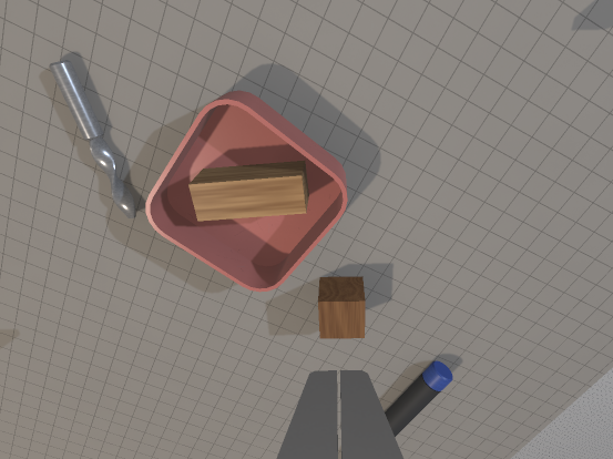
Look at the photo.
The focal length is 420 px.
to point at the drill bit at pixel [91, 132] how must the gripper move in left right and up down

Left: 13.5 centimetres; up: 2.0 centimetres

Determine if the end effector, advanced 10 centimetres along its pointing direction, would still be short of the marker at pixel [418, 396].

Yes

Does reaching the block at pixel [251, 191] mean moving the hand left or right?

Left

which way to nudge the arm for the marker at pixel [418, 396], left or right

Right

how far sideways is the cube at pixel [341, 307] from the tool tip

Right: 0.5 centimetres

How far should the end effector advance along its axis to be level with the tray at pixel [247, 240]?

16.1 centimetres

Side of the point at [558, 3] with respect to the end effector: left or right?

Right

